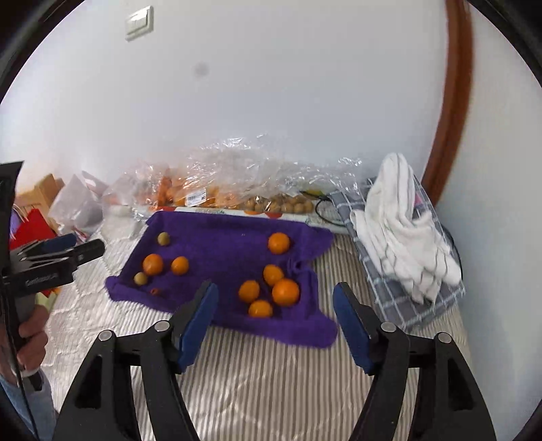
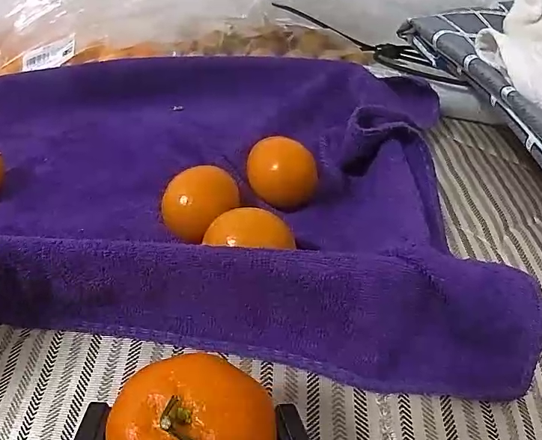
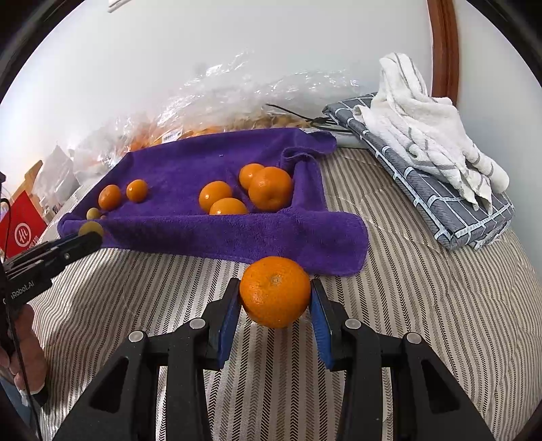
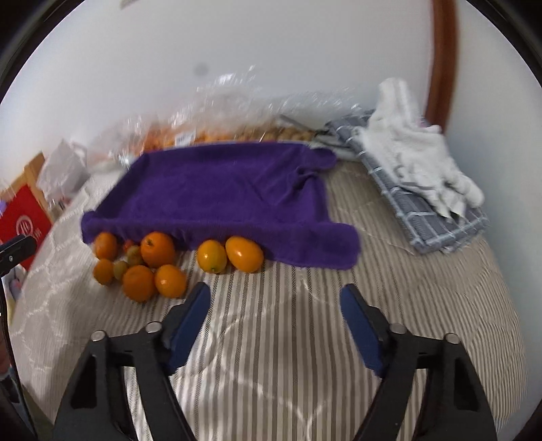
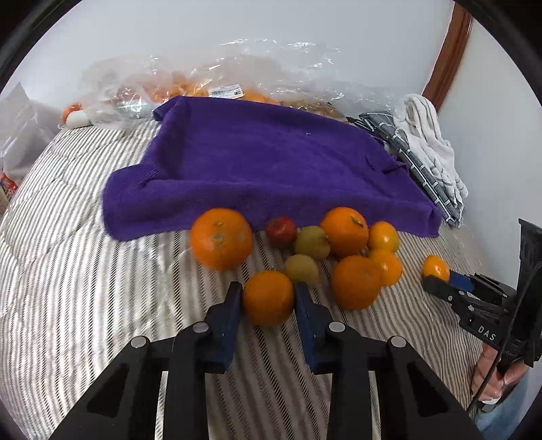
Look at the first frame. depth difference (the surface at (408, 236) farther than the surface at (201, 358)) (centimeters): 4
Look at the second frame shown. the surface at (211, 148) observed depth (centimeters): 26
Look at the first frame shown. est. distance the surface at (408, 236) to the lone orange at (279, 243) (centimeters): 23
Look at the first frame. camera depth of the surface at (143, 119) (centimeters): 42
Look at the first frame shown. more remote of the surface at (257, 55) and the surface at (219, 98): surface at (219, 98)
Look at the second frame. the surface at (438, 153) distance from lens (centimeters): 29
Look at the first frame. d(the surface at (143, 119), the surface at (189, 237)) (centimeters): 36
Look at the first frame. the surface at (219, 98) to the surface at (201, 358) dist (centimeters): 52
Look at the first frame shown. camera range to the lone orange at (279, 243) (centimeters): 38
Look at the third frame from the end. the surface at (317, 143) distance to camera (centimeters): 27
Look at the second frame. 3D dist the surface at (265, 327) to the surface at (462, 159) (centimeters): 20
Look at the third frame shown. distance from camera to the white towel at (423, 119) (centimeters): 18
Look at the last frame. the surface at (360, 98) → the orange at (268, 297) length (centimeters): 45
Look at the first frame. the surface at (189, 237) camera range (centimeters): 41
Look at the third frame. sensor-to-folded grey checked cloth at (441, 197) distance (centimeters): 16
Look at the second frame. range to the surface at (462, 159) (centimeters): 28
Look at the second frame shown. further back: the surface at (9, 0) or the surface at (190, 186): surface at (9, 0)
